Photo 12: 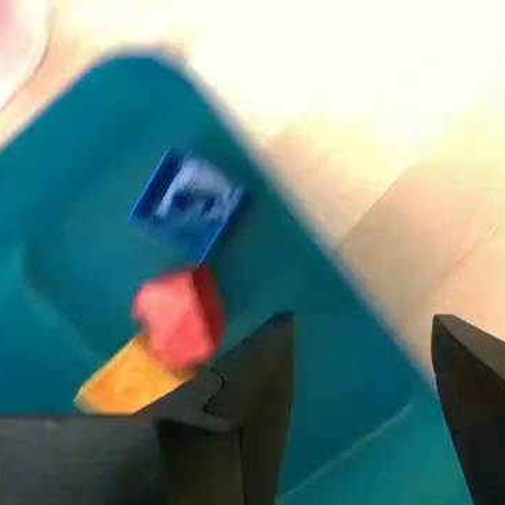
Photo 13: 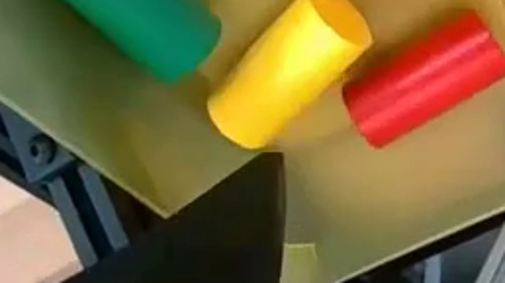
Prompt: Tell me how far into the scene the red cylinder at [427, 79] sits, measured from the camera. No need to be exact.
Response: ~23 cm.

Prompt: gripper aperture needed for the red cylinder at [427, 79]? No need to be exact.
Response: ~3 cm.

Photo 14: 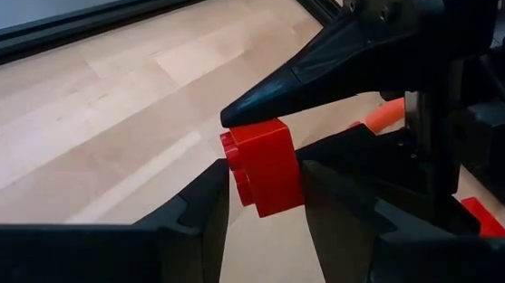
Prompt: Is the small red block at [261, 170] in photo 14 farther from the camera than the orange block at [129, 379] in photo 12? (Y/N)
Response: N.

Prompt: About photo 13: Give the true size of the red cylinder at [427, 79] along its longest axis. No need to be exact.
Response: ~6 cm.

